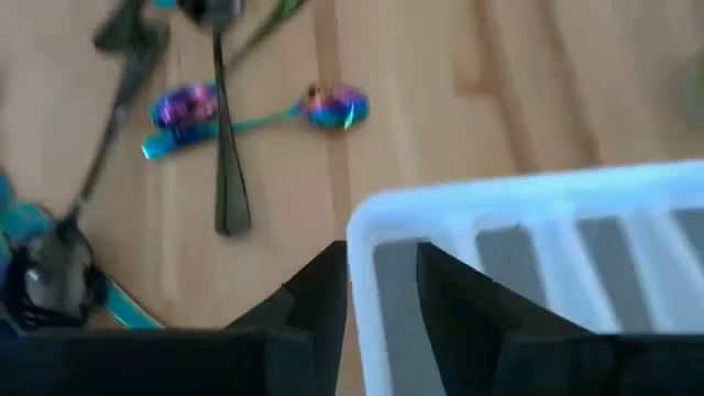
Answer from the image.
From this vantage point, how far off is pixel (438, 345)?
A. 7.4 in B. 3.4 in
B.
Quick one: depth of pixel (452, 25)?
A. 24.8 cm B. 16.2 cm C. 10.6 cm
A.
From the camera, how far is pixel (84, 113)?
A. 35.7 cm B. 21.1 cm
B.
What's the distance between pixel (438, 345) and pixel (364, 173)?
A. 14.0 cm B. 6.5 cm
A.
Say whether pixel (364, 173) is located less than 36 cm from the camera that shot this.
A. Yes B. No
A.
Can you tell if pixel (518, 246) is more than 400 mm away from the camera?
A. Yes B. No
B.
